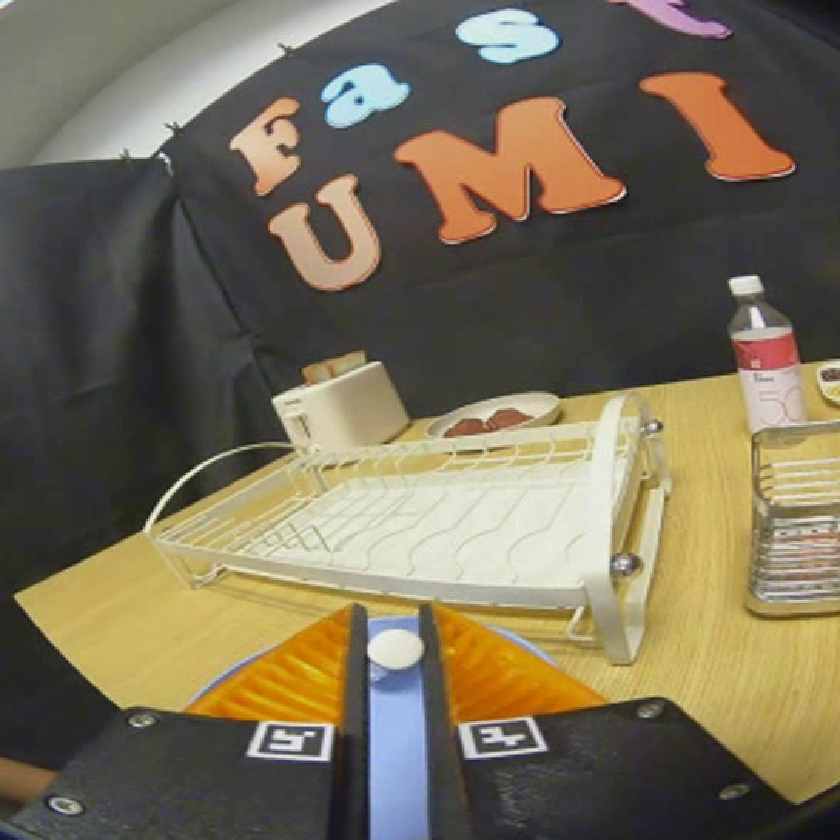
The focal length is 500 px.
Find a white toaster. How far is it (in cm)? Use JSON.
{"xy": [338, 404], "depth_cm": 73.6}
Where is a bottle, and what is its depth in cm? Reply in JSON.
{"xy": [766, 355], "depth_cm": 33.2}
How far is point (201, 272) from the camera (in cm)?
111.5
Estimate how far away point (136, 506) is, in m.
1.053
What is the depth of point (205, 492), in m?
1.162
